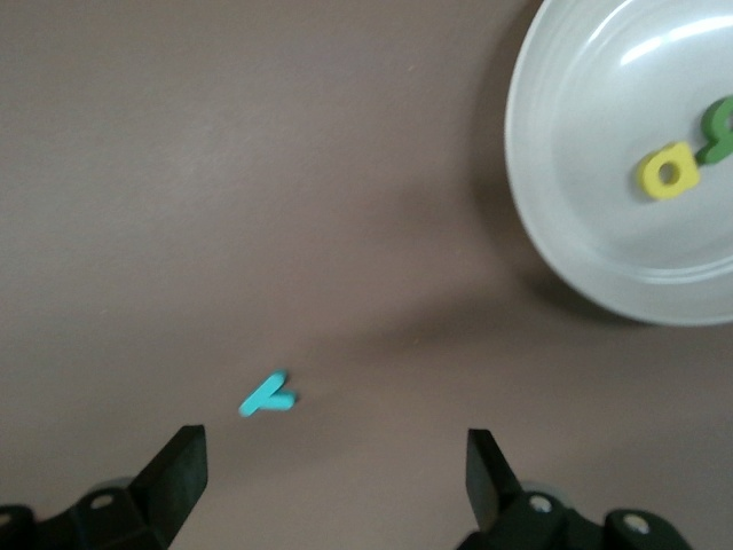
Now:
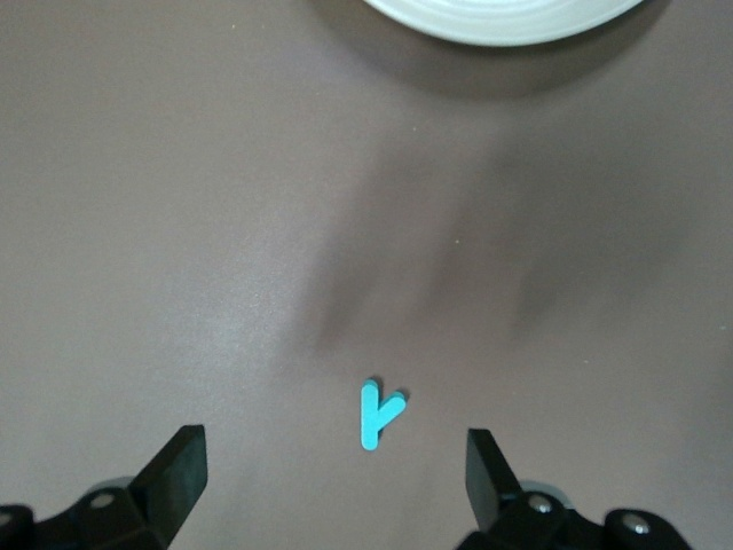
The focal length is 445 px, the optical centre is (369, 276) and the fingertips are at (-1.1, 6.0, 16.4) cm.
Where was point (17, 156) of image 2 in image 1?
out of view
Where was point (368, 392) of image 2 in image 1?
[272, 380]
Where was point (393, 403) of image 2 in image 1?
[283, 399]
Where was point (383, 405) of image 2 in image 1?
[275, 395]
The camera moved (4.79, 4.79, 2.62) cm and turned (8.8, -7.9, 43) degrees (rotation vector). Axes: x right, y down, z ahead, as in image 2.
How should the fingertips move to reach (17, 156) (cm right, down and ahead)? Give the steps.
Same point in image 1: out of view, so can't triangulate
Estimated depth ≈ 22.3 cm
Right of the camera ≈ -17.9 cm
Down from the camera ≈ -6.1 cm
Offset = (right, down, depth) - fingertips = (-17.9, -6.1, 22.3) - (-1.1, 6.0, 16.4) = (-16.8, -12.1, 5.9) cm
Would the fingertips close on that exact spot? no
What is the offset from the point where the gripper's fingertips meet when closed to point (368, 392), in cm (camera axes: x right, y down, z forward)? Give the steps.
Same point in image 1: (272, 380)
Lens distortion: small
With the camera's turn undone = (272, 380) rotated by (-8.8, 7.9, -43) degrees = (452, 467)
Disparity in x = 452 - 368 = 84 px
Pixels from centre = 452 - 369 = 83 px
Depth = (focal length · move right - pixels from centre · move ahead) / disparity = (445 · 4.79 - 83 · 2.62) / 84 = (2131.55 - 217.46) / 84 = 1914.09 / 84 = 22.8 cm
Right of the camera = (x - centre x) · depth / focal length = (368 - 369) · 22.8 / 445 = -0.1 cm
Down from the camera = (y - centre y) · depth / focal length = (392 - 276) · 22.8 / 445 = 5.9 cm
Offset = (right, down, depth) - fingertips = (-0.1, 5.9, 22.8) - (-1.1, 6.0, 16.4) = (1.0, -0.1, 6.4) cm
Would the fingertips close on that exact spot? no
